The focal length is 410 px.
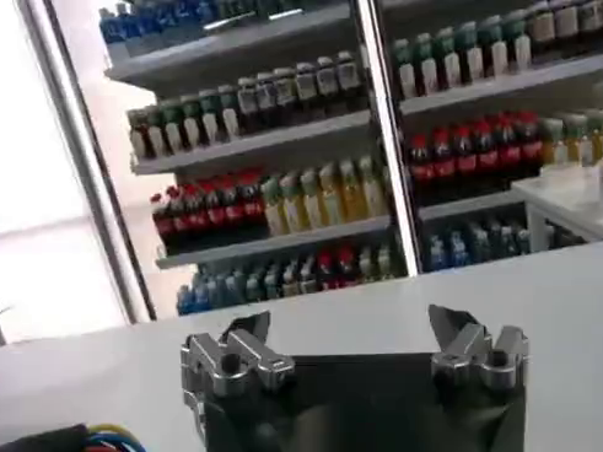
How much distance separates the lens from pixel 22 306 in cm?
257.9

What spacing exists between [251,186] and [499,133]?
0.87 metres

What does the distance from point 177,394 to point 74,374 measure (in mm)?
227

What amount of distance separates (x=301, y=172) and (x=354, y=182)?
245 mm

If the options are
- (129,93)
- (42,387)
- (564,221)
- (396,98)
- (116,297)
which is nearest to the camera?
(42,387)

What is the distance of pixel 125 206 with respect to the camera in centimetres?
229.2

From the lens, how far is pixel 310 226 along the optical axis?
145.5 centimetres

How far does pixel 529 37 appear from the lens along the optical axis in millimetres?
1218

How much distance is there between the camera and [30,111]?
227.4 cm

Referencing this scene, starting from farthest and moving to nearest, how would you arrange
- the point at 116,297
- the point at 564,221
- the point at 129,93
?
1. the point at 116,297
2. the point at 129,93
3. the point at 564,221

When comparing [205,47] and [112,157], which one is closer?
[205,47]

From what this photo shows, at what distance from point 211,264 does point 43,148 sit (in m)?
1.27

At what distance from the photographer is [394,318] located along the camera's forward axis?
524 millimetres

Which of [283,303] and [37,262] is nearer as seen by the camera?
[283,303]

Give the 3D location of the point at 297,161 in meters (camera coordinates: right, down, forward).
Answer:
(-0.011, -0.270, 1.726)

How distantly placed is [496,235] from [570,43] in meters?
0.65

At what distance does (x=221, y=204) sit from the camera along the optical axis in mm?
1513

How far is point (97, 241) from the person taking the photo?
7.713 ft

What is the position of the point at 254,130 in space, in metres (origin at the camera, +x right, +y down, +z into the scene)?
(-0.161, -0.336, 1.471)

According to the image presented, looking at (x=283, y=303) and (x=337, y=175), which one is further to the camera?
(x=337, y=175)

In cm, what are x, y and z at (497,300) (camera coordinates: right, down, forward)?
(25.5, 9.6, 50.3)

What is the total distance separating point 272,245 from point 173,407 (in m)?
1.01

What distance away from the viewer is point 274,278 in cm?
152.6
